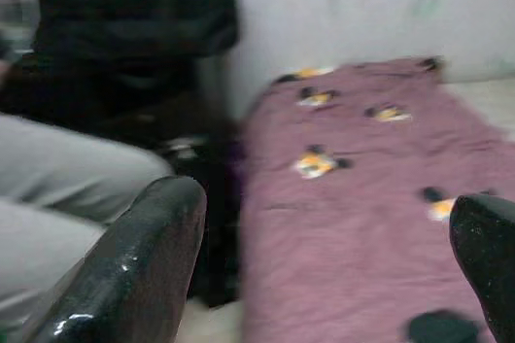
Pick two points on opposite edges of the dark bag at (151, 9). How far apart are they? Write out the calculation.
Physical size: about 45.3 cm
Edges: (40, 14), (235, 6)
Apparent size = sqrt((235 - 40)^2 + (14 - 6)^2) = 195 px
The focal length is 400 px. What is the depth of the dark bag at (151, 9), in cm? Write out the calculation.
Depth = focal length * physical size / apparent size = 400 * 45.3 / 195 = 92.9 cm
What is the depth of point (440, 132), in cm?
102.7
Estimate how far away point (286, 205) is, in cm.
82.3
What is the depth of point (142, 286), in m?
0.064
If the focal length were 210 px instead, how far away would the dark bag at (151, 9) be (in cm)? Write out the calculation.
Depth = focal length * physical size / apparent size = 210 * 45.3 / 195 = 48.8 cm
